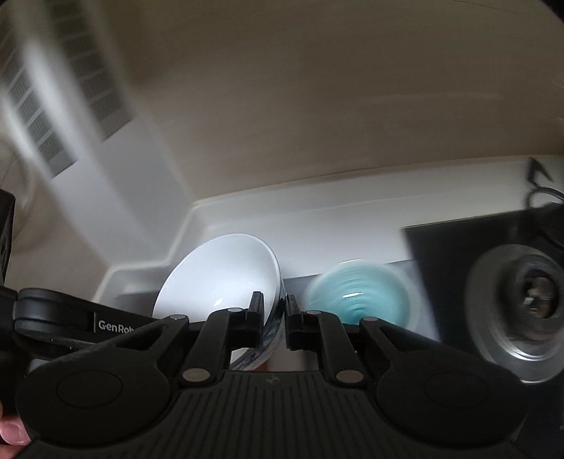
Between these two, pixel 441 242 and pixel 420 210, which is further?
pixel 420 210

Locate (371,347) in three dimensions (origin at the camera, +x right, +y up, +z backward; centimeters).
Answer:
(2.9, -3.4, -7.2)

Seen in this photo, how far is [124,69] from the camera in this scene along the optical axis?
0.298 meters

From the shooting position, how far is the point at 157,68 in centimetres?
30.5

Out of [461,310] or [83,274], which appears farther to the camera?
[83,274]

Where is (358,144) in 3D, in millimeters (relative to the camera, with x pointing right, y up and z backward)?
(125, 141, -375)

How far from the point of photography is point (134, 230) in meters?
0.350

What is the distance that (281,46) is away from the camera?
28.2 cm

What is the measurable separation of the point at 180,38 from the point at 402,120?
0.347 meters

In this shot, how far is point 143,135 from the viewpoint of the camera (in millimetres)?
359

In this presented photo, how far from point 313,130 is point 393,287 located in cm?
24.8

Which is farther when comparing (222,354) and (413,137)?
(413,137)

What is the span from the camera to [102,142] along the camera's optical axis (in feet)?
0.915

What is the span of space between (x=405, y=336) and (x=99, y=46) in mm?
473

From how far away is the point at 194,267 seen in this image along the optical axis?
0.637 ft

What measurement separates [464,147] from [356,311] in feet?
1.082

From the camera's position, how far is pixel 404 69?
0.279 m

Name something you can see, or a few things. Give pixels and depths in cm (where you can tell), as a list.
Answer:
- vent grille (39, 126)
- metal burner (521, 303)
- small teal bowl (366, 296): 28.8 cm
